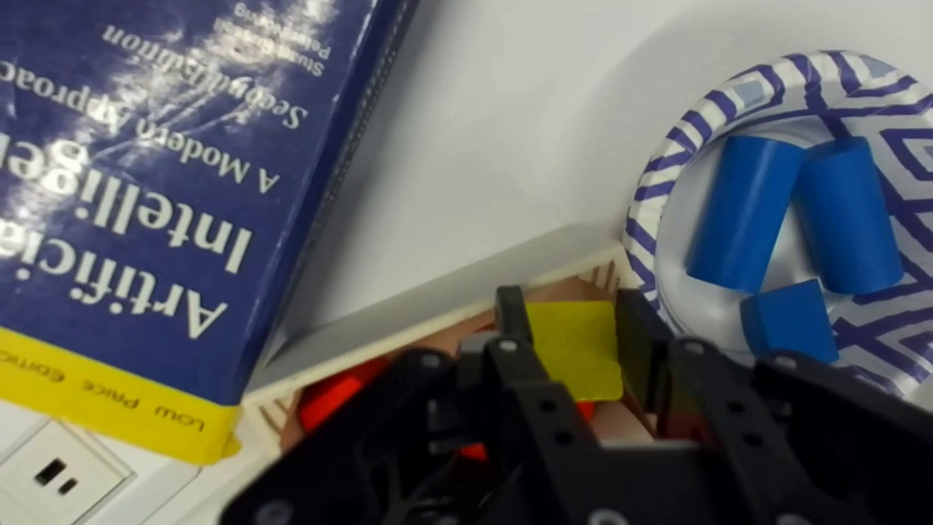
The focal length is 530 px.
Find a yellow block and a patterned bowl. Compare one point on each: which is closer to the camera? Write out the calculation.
Yellow block: pixel (571, 325), depth ≈ 17.2 cm
Patterned bowl: pixel (807, 99), depth ≈ 20.7 cm
Compare the depths: 17.2 < 20.7
Answer: yellow block
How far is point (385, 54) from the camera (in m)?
0.19
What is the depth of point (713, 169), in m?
0.24
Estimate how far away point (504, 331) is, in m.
0.14
